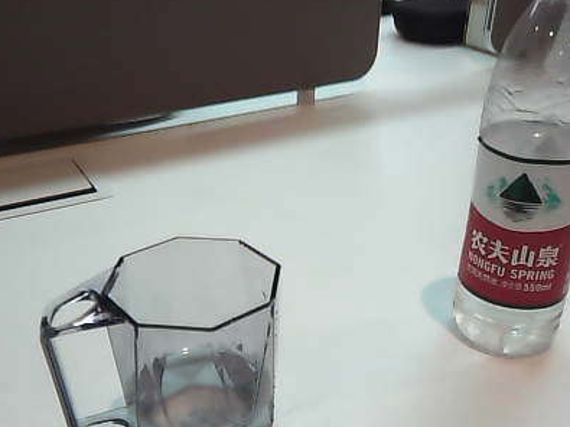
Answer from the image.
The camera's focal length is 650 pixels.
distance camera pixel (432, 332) About 0.426 m.
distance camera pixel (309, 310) About 0.447 m.
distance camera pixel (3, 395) About 0.365 m.
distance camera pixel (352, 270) About 0.496 m.
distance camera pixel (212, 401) About 0.278 m.
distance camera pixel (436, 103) About 0.868 m.
